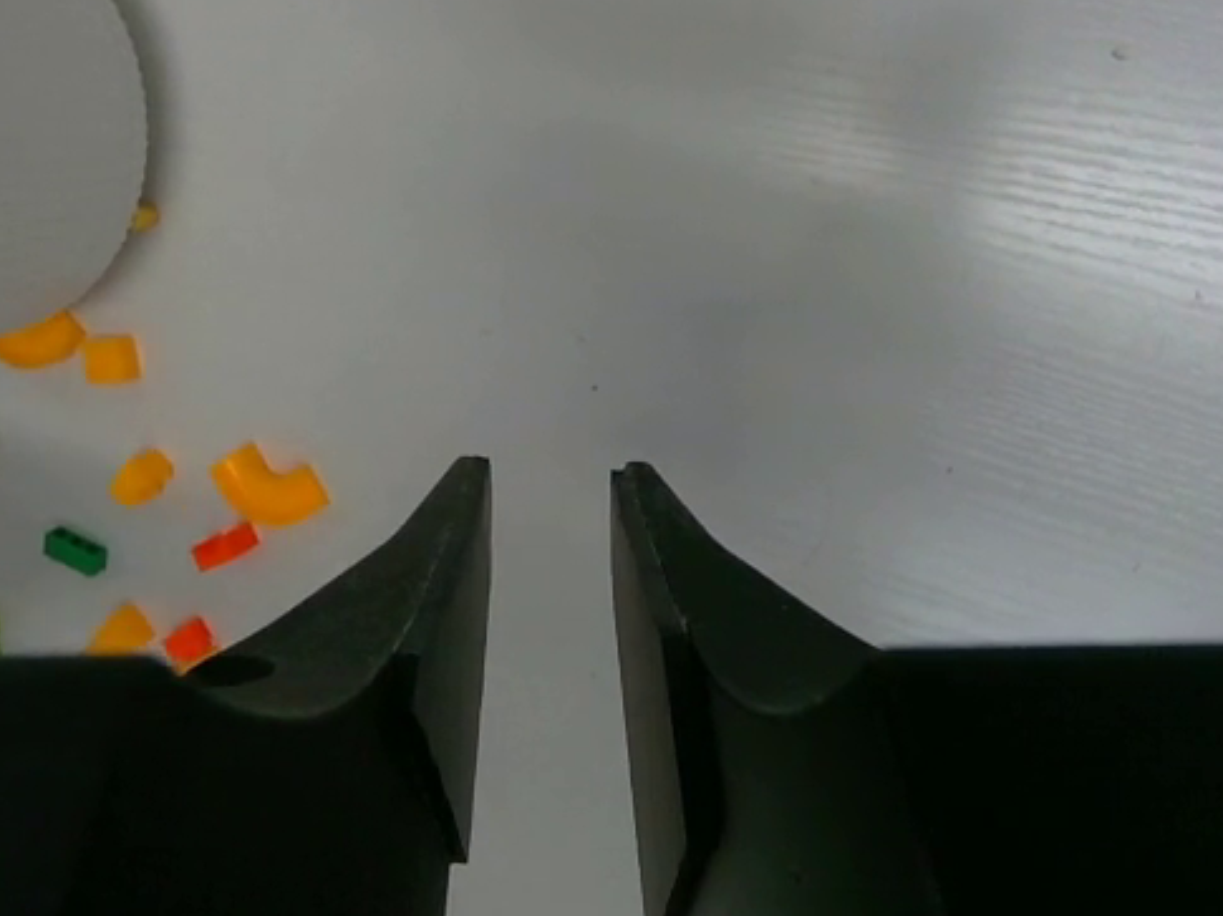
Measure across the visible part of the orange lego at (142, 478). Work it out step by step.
Physical span ≈ 2.1 cm
Endpoints: (120, 501), (165, 456)
Apparent span = √((165 − 120)² + (501 − 456)²) = 64 px
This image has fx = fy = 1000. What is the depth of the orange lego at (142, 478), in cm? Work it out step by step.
Distance from the camera = focal length × physical span ÷ apparent span = 1000 × 2.1 ÷ 64 = 32.8 cm
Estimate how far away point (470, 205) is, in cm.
29.8
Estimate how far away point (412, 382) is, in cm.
31.7
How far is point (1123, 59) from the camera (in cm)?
23.5
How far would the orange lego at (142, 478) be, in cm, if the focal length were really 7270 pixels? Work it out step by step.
Distance from the camera = focal length × physical span ÷ apparent span = 7270 × 2.1 ÷ 64 = 238.5 cm
